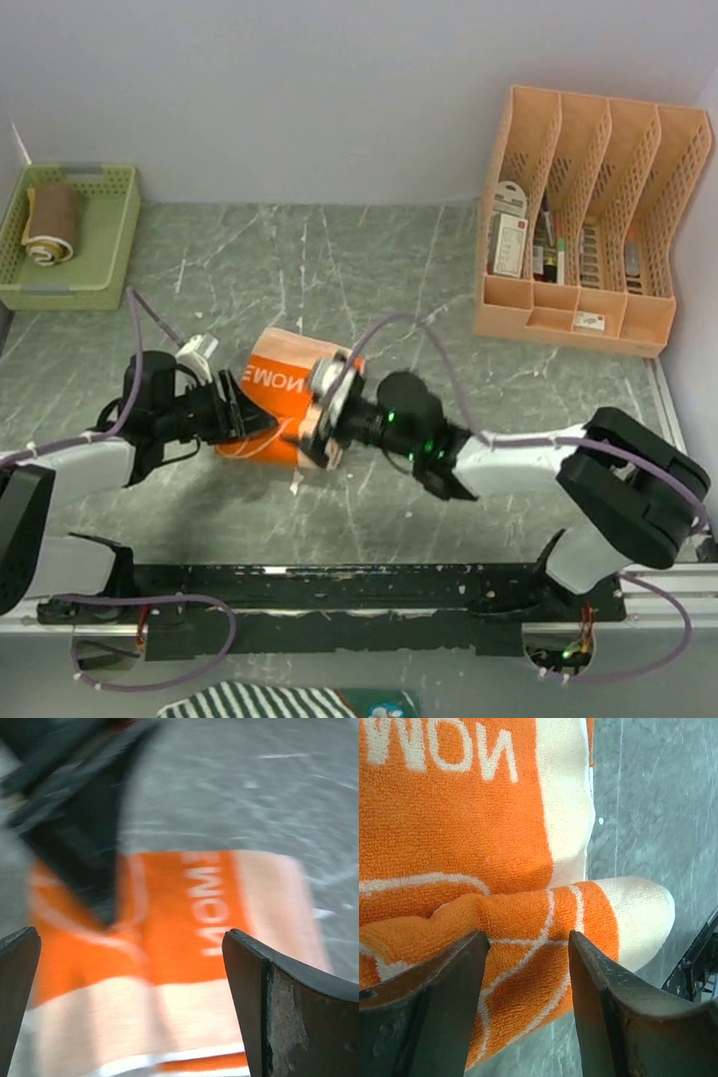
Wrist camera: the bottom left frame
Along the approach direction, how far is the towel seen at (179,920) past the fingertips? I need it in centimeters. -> ~7.5 centimeters.
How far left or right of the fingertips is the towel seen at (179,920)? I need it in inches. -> 1.4 inches right.
